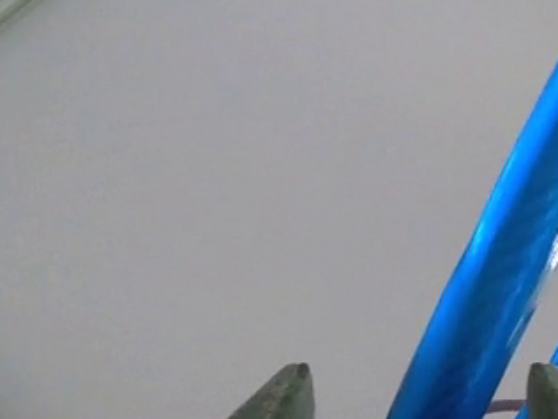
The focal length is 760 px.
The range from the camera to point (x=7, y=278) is 34 in.
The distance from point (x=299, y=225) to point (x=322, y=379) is 7 in.
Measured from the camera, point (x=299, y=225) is 33 in away.
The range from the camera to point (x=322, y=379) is 31 in.
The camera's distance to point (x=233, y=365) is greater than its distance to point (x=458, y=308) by 28 in.
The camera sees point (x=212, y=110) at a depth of 34 in.
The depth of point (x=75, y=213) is 34 in.
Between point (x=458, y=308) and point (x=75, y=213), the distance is 31 in.
